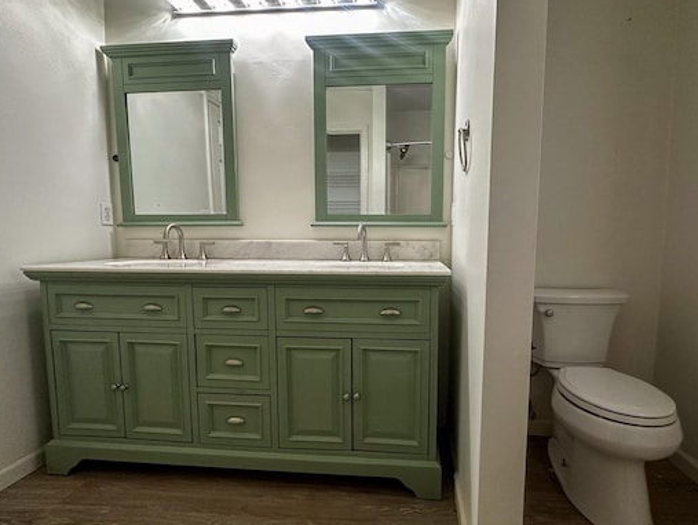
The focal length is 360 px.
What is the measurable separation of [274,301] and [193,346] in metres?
0.38

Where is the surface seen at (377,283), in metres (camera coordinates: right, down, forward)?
(0.11, 0.08, 1.32)

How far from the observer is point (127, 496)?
1.43 m

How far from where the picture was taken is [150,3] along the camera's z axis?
1.95 meters

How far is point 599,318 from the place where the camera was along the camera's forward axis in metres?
1.45

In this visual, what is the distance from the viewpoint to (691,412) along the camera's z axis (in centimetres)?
136

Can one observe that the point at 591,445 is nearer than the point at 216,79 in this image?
Yes

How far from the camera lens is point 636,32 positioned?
150cm

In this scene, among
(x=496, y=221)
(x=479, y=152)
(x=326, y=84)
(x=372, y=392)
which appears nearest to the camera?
(x=496, y=221)

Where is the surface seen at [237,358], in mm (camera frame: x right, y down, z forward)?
(-427, 377, 1439)

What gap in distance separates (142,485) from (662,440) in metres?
1.87

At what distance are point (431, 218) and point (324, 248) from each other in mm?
553

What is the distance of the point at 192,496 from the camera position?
1.41 meters

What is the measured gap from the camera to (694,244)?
4.50 feet

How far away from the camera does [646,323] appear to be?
1.57m

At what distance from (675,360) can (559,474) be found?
0.73 m

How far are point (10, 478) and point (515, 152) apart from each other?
2175mm

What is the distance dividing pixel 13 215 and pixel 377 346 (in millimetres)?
1532

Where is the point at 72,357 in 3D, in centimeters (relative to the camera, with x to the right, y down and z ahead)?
(-111, 39, 156)

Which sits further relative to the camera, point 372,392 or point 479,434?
point 372,392

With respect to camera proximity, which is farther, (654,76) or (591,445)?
(654,76)

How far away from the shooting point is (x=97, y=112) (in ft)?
6.43

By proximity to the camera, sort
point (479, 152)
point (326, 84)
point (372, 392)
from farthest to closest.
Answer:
1. point (326, 84)
2. point (372, 392)
3. point (479, 152)
